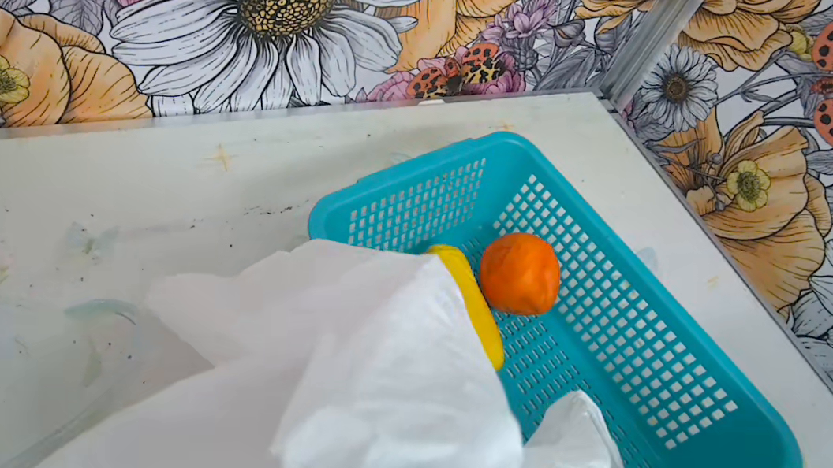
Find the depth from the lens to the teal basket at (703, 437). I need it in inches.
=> It's roughly 18.1in from the lens.
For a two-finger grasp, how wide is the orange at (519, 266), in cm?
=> About 7.5cm.
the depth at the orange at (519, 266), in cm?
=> 50.0cm or so.
